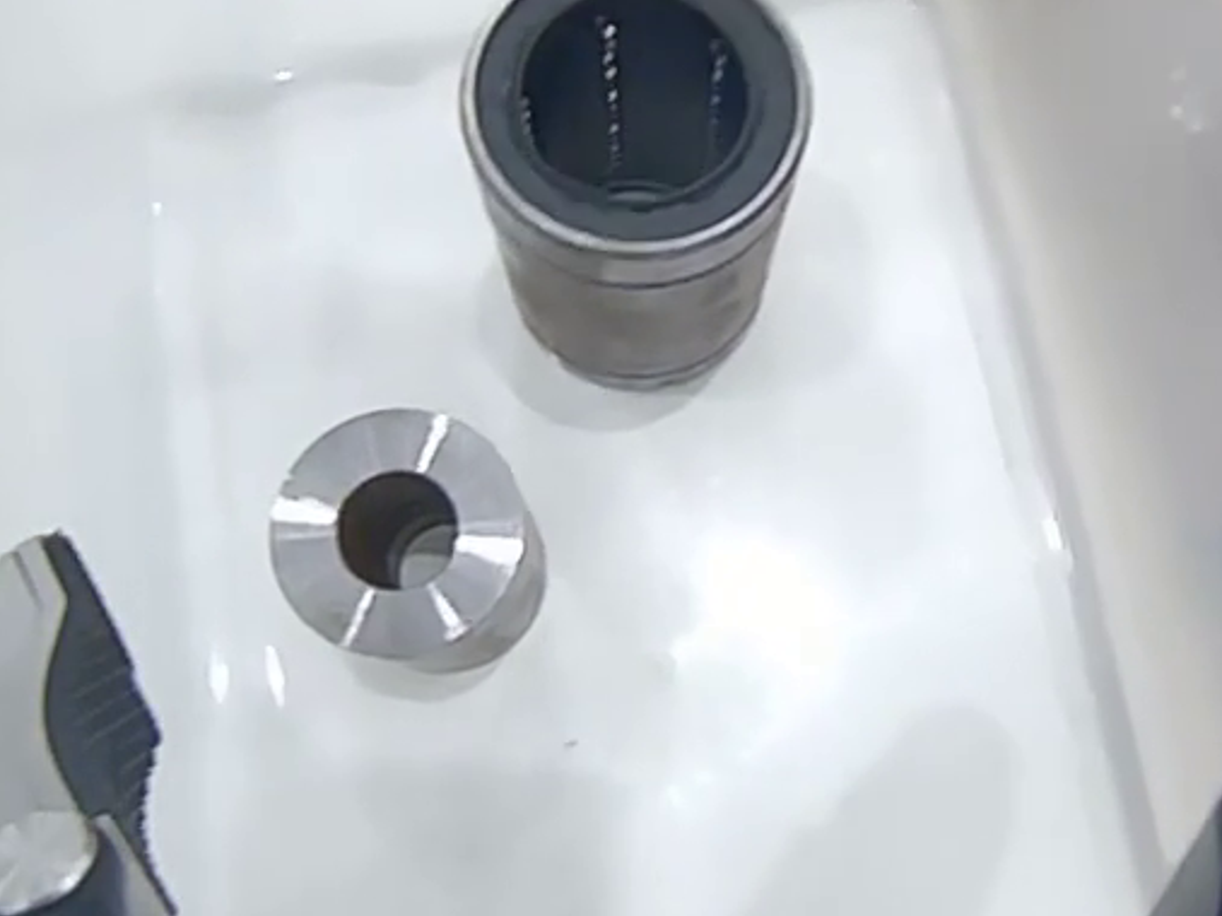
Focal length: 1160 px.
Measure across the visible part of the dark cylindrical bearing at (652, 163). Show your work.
Actual size ≈ 4.8 cm
Endpoints: (488, 213), (808, 116)
Size in pixels = sqrt((808 - 488)^2 + (213 - 116)^2) = 334 px
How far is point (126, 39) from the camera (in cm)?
22.1
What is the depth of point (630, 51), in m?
0.179
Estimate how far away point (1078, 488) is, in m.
0.225
